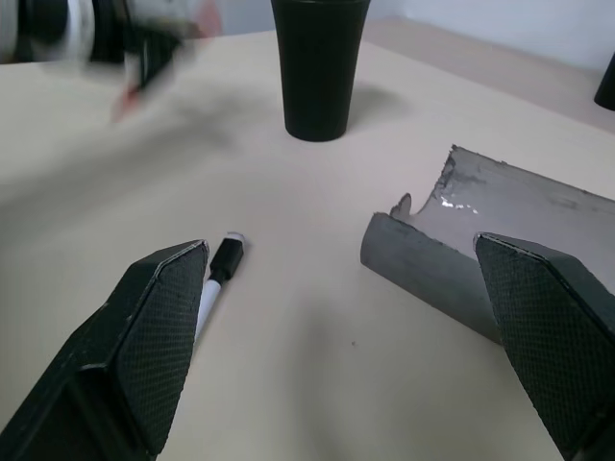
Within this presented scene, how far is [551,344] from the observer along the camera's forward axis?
0.232ft

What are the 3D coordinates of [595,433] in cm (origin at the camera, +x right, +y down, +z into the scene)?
(4.7, 3.3, 6.1)

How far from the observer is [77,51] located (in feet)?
0.77

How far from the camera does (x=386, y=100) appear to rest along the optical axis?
1.356ft

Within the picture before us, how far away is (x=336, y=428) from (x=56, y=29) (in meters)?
0.26

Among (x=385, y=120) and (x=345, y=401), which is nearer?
(x=345, y=401)

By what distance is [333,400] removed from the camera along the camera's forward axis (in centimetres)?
16.2

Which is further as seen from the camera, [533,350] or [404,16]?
[404,16]

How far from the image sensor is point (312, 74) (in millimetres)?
300

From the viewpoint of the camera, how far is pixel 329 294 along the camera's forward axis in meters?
0.21

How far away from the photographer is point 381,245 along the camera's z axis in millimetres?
205

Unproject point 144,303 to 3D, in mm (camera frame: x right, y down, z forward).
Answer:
(-27, 13, 65)

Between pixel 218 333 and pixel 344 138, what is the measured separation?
0.22 meters

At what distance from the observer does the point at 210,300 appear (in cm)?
19.7

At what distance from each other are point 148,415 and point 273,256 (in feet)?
0.54

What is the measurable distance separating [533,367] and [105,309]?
82 millimetres

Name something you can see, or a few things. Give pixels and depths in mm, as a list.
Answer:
- wide tapered black plastic cup [318,68]: 297 mm

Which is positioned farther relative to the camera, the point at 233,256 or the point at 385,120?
the point at 385,120
